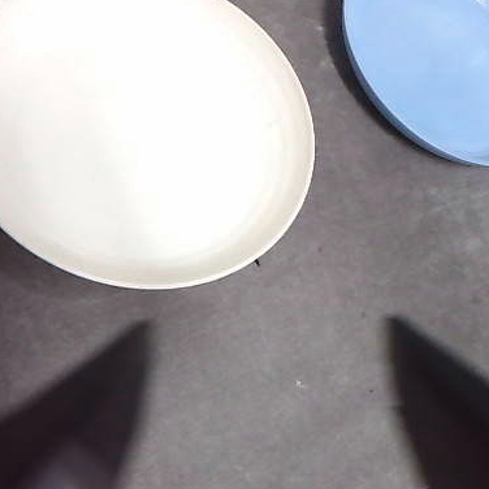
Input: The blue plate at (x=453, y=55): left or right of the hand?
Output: Right.
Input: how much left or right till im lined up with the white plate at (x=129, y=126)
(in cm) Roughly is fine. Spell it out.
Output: Left by eight centimetres.
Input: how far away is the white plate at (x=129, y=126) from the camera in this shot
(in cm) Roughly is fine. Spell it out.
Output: Thirty-five centimetres.
